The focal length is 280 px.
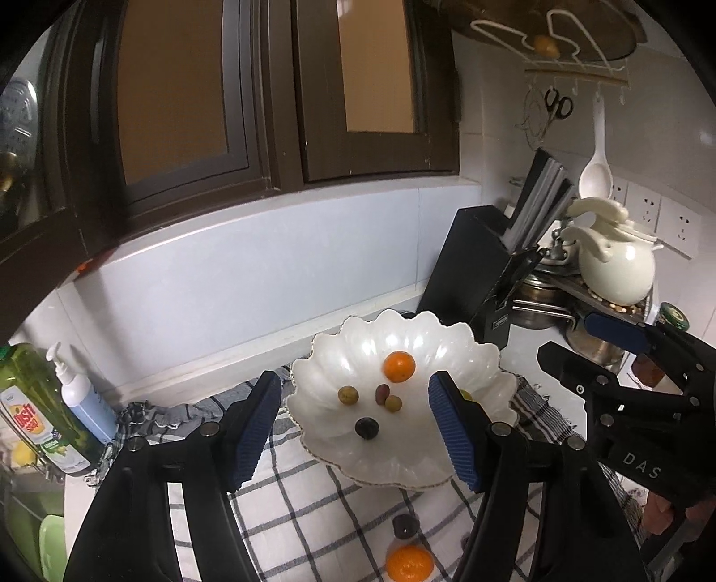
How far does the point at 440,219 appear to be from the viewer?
0.487 metres

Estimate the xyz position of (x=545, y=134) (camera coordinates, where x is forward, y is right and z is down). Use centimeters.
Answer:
(36.8, 37.7, -33.7)

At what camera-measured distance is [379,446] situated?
302 mm

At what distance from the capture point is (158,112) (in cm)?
28.7

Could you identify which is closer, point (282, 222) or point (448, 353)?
point (282, 222)

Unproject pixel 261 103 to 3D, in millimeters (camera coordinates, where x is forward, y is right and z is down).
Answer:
(337, -151, -322)

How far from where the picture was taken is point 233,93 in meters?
0.333

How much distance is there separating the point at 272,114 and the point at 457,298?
0.403 meters

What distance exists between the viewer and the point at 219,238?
1.037ft

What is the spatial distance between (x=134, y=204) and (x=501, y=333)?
0.662 meters

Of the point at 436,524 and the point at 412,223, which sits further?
the point at 412,223

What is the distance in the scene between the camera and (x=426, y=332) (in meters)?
0.419

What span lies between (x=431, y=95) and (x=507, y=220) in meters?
0.314

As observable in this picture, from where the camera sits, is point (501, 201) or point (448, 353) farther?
point (501, 201)

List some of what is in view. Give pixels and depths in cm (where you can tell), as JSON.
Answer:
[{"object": "pump bottle", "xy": [85, 403]}, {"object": "dark grape", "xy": [367, 428], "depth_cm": 30.5}, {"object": "green soap bottle", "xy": [40, 403]}, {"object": "yellowish small fruit", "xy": [348, 395], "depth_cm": 35.3}, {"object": "white scalloped bowl", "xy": [466, 358], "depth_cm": 37.6}, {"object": "green grape", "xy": [394, 403], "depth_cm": 34.0}]

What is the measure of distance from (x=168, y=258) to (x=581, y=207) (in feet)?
1.994

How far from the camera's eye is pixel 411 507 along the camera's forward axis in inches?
9.29

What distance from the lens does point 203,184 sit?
387mm
